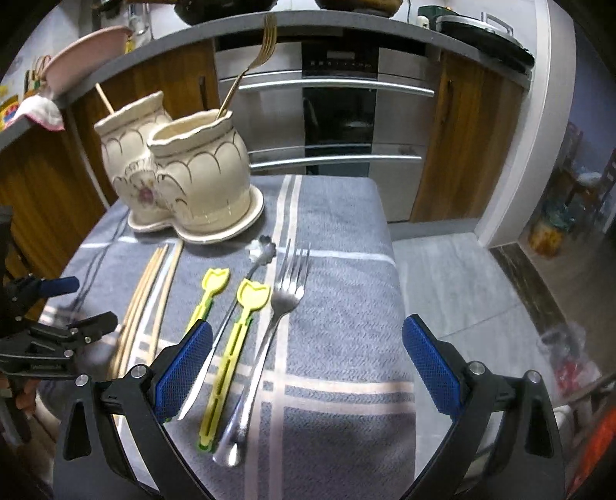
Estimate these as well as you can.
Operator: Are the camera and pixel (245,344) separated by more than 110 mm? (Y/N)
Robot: Y.
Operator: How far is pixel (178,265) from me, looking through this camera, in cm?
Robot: 21.2
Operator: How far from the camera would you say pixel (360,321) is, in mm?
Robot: 169
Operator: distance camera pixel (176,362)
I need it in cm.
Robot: 7.0
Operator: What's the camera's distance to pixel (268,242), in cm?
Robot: 21.4
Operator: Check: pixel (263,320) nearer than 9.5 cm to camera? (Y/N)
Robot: N.
